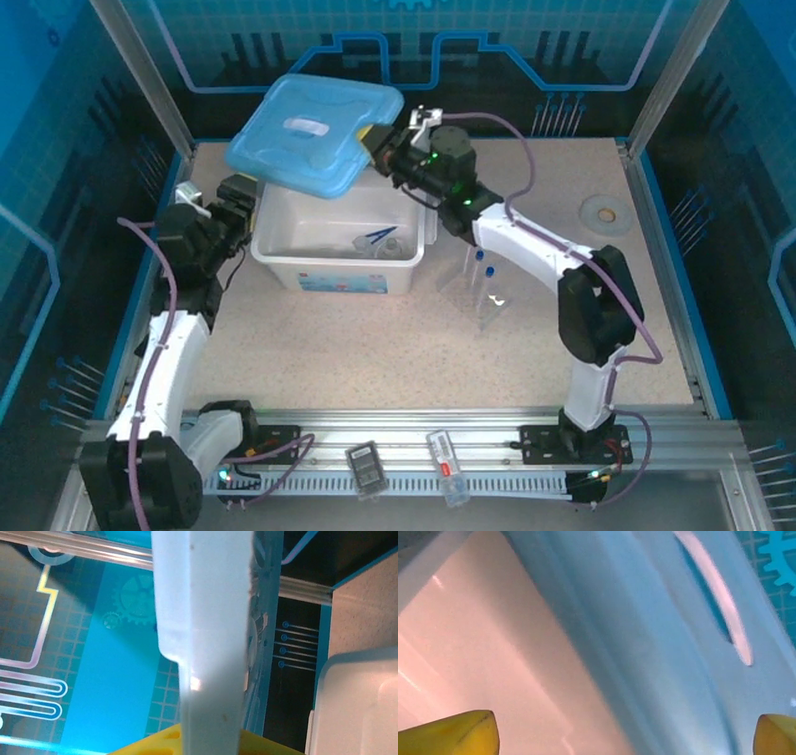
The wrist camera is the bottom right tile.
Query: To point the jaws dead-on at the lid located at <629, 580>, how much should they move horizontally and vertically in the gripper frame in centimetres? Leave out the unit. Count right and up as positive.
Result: (+0.2, +0.7)
